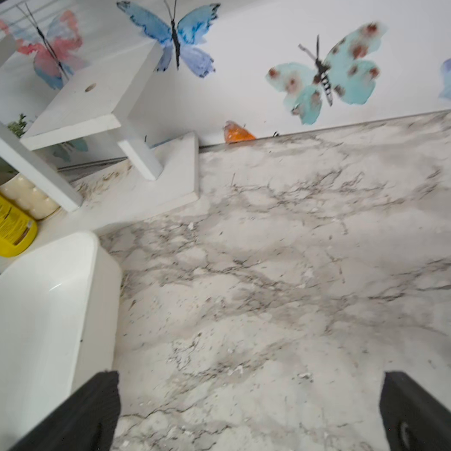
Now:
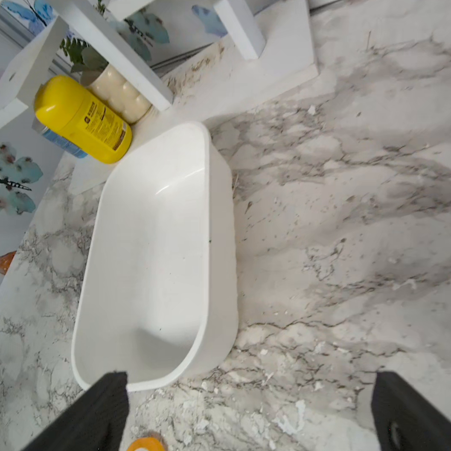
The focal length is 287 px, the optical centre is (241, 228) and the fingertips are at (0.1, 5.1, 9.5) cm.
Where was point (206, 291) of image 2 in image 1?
[69, 388]
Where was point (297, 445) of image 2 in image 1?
out of view
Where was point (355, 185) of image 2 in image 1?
[212, 289]
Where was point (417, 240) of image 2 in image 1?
[247, 334]
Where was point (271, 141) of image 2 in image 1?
[158, 247]
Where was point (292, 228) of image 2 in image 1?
[164, 324]
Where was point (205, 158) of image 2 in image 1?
[91, 264]
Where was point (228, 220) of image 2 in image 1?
[109, 318]
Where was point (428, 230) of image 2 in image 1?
[254, 326]
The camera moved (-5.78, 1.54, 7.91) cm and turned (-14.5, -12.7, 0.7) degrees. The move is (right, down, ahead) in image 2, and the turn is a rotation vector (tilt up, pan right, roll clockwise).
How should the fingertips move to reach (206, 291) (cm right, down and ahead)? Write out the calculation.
Same point in image 1: (69, 388)
Lens distortion: small
With the camera's turn undone = (69, 388) rotated by (14.5, 12.7, -0.7) degrees = (159, 294)
Parallax in x = 159 − 206 = -47 px
Pixels from centre = 159 − 241 = -82 px
Depth = (focal length × move right − pixels from centre × move ahead) / parallax = (287 × (-5.78) − (-82) × 7.91) / (-47) = (-1658.86 − (-648.62)) / (-47) = -1010.24 / (-47) = 21.5 cm
Right of the camera ≈ -2.6 cm
Down from the camera ≈ 4.4 cm
Offset = (right, down, depth) − fingertips = (-2.6, 4.4, 21.5) − (0.1, 5.1, 9.5) = (-2.7, -0.7, 12.0) cm
Between the fingers? no
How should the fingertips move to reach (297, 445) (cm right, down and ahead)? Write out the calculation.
Same point in image 1: out of view, so can't triangulate
Depth by eye ≈ 20.1 cm
Right of the camera ≈ 3.9 cm
Down from the camera ≈ 14.2 cm
Offset = (right, down, depth) − fingertips = (3.9, 14.2, 20.1) − (0.1, 5.1, 9.5) = (3.8, 9.1, 10.6) cm
Between the fingers? no
